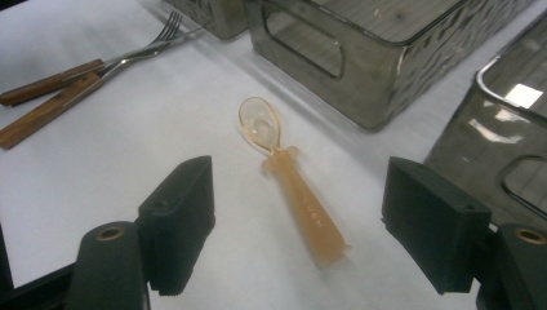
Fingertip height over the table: 0.074 m.
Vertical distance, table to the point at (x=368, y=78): 0.049 m.
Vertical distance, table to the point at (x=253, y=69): 0.000 m.
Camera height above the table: 0.174 m.
